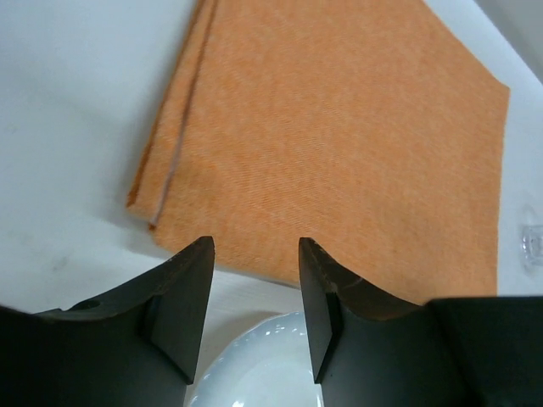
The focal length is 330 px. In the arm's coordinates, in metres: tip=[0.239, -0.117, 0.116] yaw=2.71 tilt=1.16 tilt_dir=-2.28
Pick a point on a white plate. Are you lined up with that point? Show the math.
White plate: pixel (264, 365)
Going straight down, the gripper lands at: (188, 254)
Offset right in the image ~ 0.063 m
Offset up in the image ~ -0.084 m
Image right, in the arm's axes = (cos(yaw), sin(yaw)) = (cos(2.71), sin(2.71)) = (-0.908, 0.418)
Image up, in the arm's axes = (-sin(yaw), cos(yaw)) = (-0.418, -0.908)
Move = offset right * image right + offset up * image up = 0.063 * (-0.908, 0.418) + (-0.084) * (-0.418, -0.908) = (-0.022, 0.103) m
Goal = tip + move = (0.239, -0.117) + (-0.022, 0.103) = (0.217, -0.014) m
Distance to move = sqrt((-0.022)**2 + 0.103**2) = 0.105 m
Lined up (within 0.02 m)? 0.105 >= 0.02, so no
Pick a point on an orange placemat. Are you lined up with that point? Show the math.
Orange placemat: pixel (339, 144)
Going straight down, the gripper lands at: (188, 254)
Offset right in the image ~ 0.139 m
Offset up in the image ~ 0.107 m
Image right, in the arm's axes = (cos(yaw), sin(yaw)) = (cos(2.71), sin(2.71)) = (-0.908, 0.418)
Image up, in the arm's axes = (-sin(yaw), cos(yaw)) = (-0.418, -0.908)
Move = offset right * image right + offset up * image up = 0.139 * (-0.908, 0.418) + 0.107 * (-0.418, -0.908) = (-0.171, -0.039) m
Goal = tip + move = (0.239, -0.117) + (-0.171, -0.039) = (0.068, -0.156) m
Distance to move = sqrt((-0.171)**2 + (-0.039)**2) = 0.175 m
Lined up (within 0.02 m)? 0.175 >= 0.02, so no
